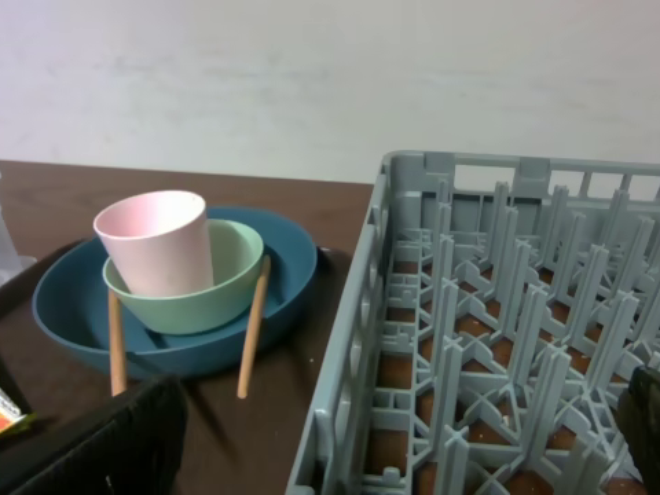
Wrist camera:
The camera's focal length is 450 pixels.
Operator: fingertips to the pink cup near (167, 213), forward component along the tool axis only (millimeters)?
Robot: 254 millimetres
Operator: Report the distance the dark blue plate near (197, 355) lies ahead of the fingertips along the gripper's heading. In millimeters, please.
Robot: 155 millimetres
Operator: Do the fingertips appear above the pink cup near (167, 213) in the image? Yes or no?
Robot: no
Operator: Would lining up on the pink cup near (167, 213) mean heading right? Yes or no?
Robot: no
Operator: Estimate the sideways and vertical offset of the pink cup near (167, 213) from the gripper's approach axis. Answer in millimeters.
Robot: 181 millimetres to the left, 51 millimetres down
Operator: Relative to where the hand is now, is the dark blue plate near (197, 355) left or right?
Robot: left
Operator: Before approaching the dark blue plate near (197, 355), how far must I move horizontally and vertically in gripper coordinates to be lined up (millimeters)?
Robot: 127 millimetres to the left, 109 millimetres down
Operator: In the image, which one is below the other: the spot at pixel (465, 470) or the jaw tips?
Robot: the spot at pixel (465, 470)
